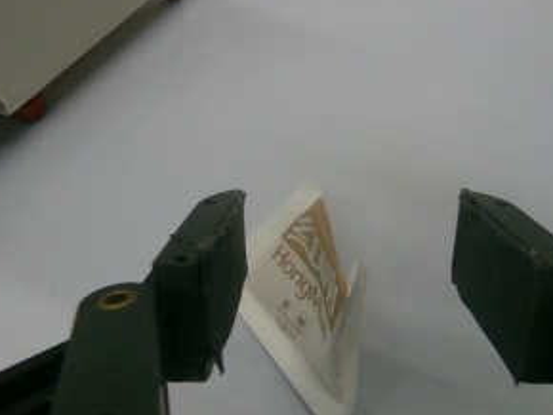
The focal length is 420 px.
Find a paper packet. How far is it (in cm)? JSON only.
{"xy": [300, 305], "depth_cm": 12.9}
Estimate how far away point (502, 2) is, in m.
0.24
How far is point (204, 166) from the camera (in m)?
0.18
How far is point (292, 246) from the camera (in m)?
0.14
